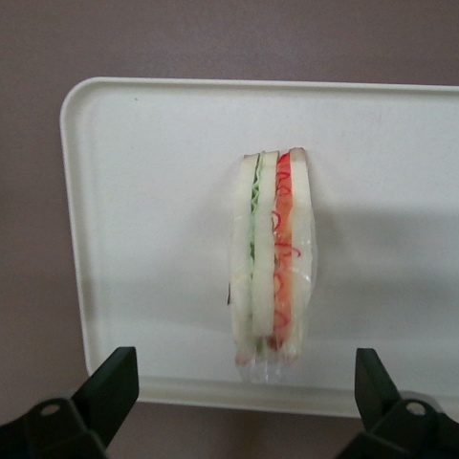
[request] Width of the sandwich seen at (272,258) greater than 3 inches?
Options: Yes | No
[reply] No
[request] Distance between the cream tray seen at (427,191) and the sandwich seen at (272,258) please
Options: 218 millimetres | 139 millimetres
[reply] 139 millimetres
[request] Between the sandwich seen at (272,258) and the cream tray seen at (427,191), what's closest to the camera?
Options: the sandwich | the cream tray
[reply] the sandwich
